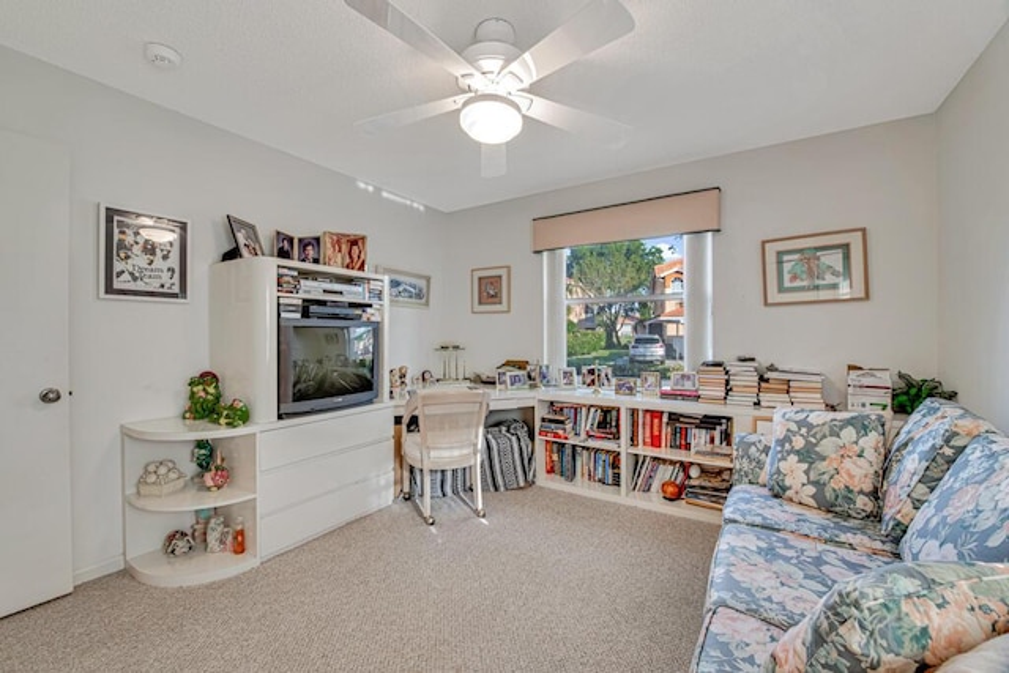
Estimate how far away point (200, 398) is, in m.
2.439
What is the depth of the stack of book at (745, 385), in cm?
280.1
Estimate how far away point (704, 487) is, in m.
2.859
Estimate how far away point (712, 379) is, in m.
2.912
